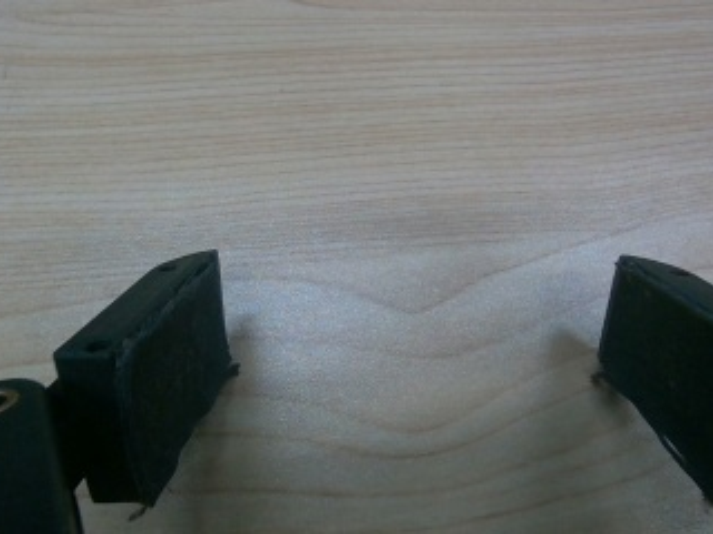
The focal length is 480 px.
<question>Give the depth of point (259, 165) relative to the camera. Tell me briefly.</question>
<answer>It's roughly 123 millimetres from the lens.</answer>
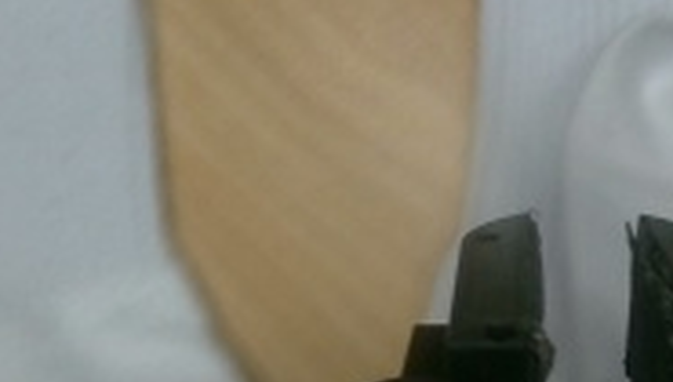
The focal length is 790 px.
<question>Give the depth of point (307, 187) relative to the camera. Tell me briefly.</question>
<answer>It's roughly 166 millimetres from the lens.</answer>
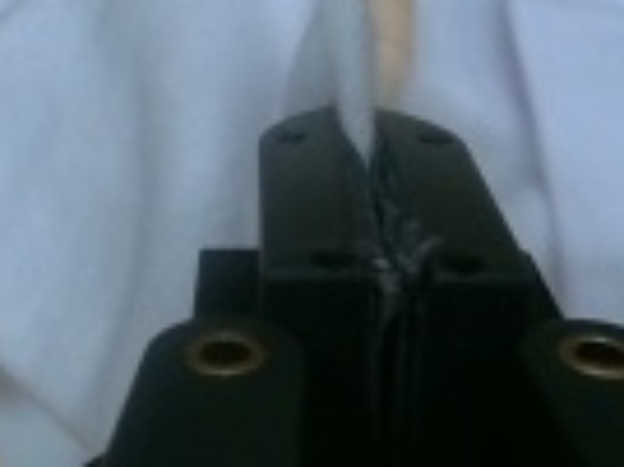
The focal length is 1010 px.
<question>Give the depth of point (446, 233) relative to the camera. Tell me briefly.</question>
<answer>It's roughly 84 millimetres from the lens.</answer>
